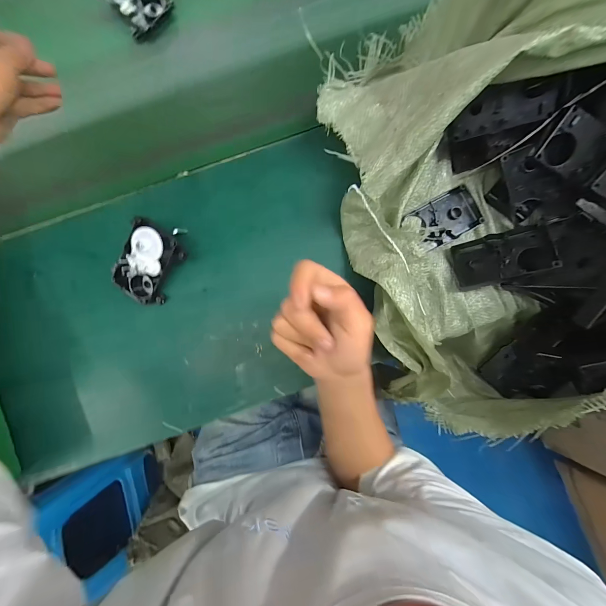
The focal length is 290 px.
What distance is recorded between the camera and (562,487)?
942 millimetres

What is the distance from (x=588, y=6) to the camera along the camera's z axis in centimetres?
27.0

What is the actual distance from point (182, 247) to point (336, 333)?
0.899 ft

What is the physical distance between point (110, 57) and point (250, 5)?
22.9 centimetres

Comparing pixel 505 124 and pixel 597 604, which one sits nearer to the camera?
pixel 597 604

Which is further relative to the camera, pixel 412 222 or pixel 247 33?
pixel 247 33

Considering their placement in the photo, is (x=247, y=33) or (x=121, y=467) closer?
(x=247, y=33)

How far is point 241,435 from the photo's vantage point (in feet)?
1.546

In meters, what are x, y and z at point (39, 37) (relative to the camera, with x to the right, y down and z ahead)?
(-0.367, -0.370, 0.408)

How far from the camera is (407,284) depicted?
334 millimetres

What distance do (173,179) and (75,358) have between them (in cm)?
28.4

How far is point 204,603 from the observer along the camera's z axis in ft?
0.621

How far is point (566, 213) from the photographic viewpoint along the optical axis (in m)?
0.369

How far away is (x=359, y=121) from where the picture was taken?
1.153 ft

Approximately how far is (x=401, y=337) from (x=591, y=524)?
1.137 meters

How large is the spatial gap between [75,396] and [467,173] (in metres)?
0.616

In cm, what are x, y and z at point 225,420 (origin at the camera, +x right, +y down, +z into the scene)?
(-12.6, 18.9, 47.4)

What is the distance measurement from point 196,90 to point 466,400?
0.696 metres

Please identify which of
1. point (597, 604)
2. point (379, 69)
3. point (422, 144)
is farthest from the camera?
point (379, 69)

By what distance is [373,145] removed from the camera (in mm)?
339

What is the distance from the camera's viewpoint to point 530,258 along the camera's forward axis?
1.145 feet

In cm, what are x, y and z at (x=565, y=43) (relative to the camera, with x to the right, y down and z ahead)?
(22.9, -22.7, 25.6)

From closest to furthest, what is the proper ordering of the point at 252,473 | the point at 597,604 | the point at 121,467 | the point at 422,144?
the point at 597,604 → the point at 422,144 → the point at 252,473 → the point at 121,467
